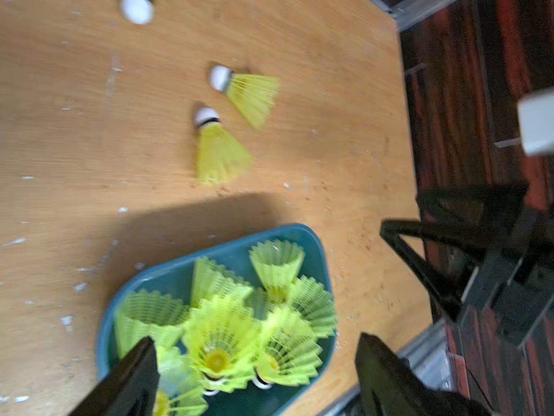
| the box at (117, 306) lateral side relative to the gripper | left |
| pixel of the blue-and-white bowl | can't see any blue-and-white bowl |
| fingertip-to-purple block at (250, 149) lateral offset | no purple block visible |
